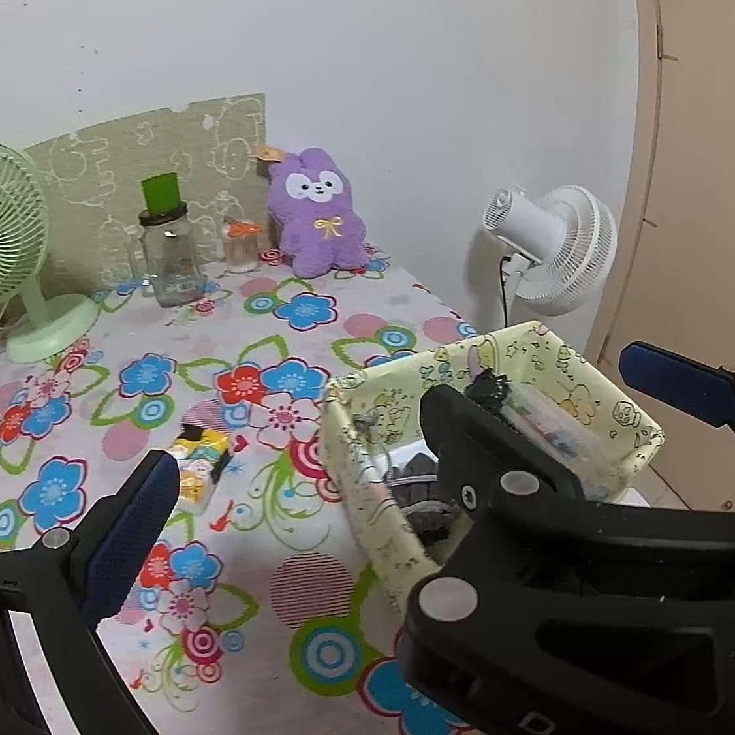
Question: Trading the positions of the purple plush at (309, 197) and the green lid at (160, 191), which of them, the purple plush at (309, 197) or the green lid at (160, 191), moves to the right?
[a] the green lid
[b] the purple plush
Answer: a

Question: For the purple plush at (309, 197) to have a smaller x coordinate than the green lid at (160, 191), which way must the x-axis increase across the image: left or right?
[a] right
[b] left
Answer: b

